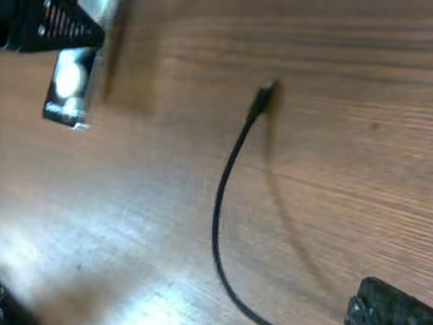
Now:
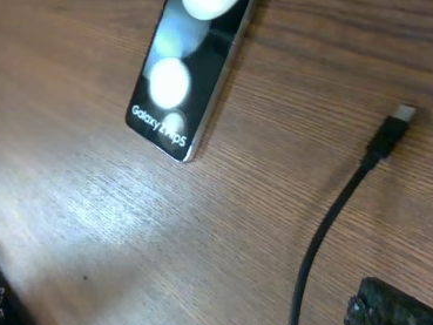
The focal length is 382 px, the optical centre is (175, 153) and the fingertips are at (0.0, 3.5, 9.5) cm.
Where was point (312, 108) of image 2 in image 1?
[219, 96]
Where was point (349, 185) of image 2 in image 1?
[241, 136]
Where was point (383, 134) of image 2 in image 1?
[257, 100]
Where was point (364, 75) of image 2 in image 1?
[246, 68]
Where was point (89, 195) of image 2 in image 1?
[78, 199]
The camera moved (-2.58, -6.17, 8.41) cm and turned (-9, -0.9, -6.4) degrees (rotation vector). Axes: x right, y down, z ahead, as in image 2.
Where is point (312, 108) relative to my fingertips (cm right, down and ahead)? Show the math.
Same point in image 1: (219, 96)
Lens distortion: small
Corrected for the turn = (219, 96) rotated by (9, 0.9, 6.4) degrees = (237, 39)
Disparity in x = 237 - 312 = -75 px
Pixels from centre = 237 - 175 = 62 px
Depth = (focal length * move right - pixels from centre * move ahead) / disparity = (382 * (-2.58) - 62 * 8.41) / (-75) = (-985.56 - 521.42) / (-75) = -1506.98 / (-75) = 20.1 cm
Right of the camera = (x - centre x) * depth / focal length = (312 - 175) * 20.1 / 382 = 7.2 cm
Down from the camera = (y - centre y) * depth / focal length = (108 - 153) * 20.1 / 382 = -2.4 cm
From the fingertips = (right, down, depth) - fingertips = (7.2, -2.4, 20.1) - (0.0, 3.5, 9.5) = (7.2, -5.9, 10.6) cm
Between the fingers? no
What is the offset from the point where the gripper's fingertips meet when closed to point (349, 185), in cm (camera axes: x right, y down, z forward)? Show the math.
Same point in image 1: (241, 136)
Lens distortion: small
Corrected for the turn = (241, 136) rotated by (9, 0.9, 6.4) degrees = (253, 83)
Disparity in y = 83 - 185 = -102 px
Pixels from centre = 83 - 153 = -70 px
Depth = (focal length * move down - pixels from centre * move ahead) / disparity = (382 * (-6.17) - (-70) * 8.41) / (-102) = (-2356.94 - (-588.7)) / (-102) = -1768.24 / (-102) = 17.3 cm
Right of the camera = (x - centre x) * depth / focal length = (349 - 175) * 17.3 / 382 = 7.9 cm
Down from the camera = (y - centre y) * depth / focal length = (185 - 153) * 17.3 / 382 = 1.4 cm
From the fingertips = (right, down, depth) - fingertips = (7.9, 1.4, 17.3) - (0.0, 3.5, 9.5) = (7.9, -2.1, 7.8) cm
Between the fingers? no
